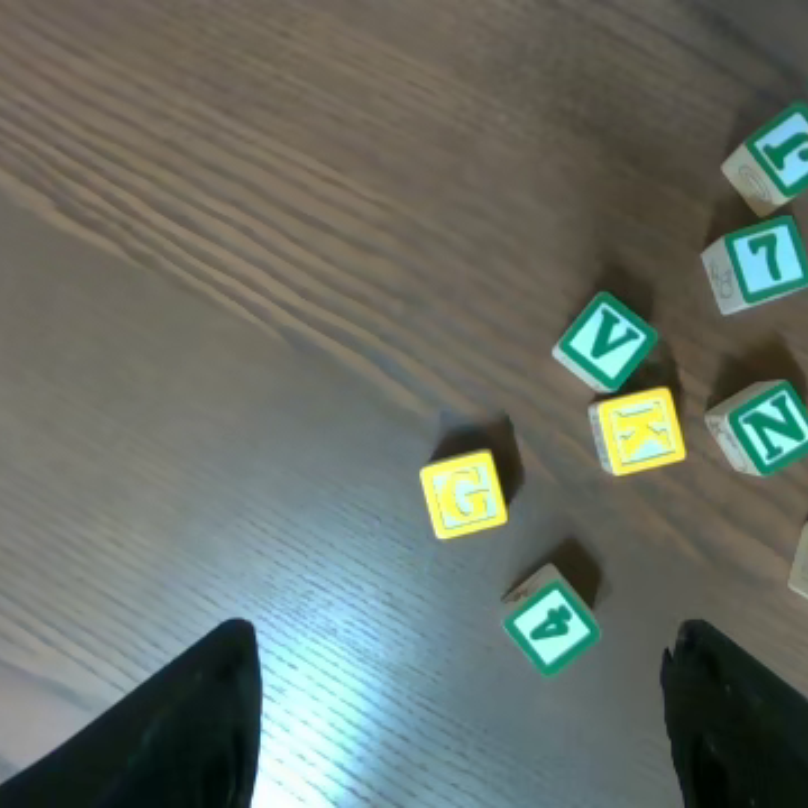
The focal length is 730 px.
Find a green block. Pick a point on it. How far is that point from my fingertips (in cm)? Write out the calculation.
Where the fingertips would meet: pixel (448, 663), depth: about 9.5 cm
Green block: pixel (609, 340), depth: about 29.4 cm
Ahead = object depth - fingertip depth = 29.4 - 9.5 = 19.9 cm
Right of the fingertips: about 6.3 cm
Down from the fingertips: about -6.0 cm
Total distance = sqrt(ahead^2 + right^2 + down^2) = sqrt(19.9^2 + 6.3^2 + (-6.0)^2) = 21.7 cm
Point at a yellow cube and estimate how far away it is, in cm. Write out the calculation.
Location: (458, 479)
Edges: (454, 459), (473, 533)
Apparent span = sqrt((473 - 454)^2 + (533 - 459)^2) = 76 px
Real span: about 3.1 cm
Depth = focal length * real span / apparent span = 730 * 3.1 / 76 = 29.8 cm
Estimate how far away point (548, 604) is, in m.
0.29
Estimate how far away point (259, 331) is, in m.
0.33
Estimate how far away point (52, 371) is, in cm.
33.4
